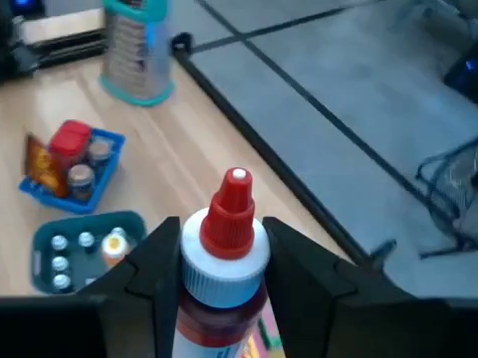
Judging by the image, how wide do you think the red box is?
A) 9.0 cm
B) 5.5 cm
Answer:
B
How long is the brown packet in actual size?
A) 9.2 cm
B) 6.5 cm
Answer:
A
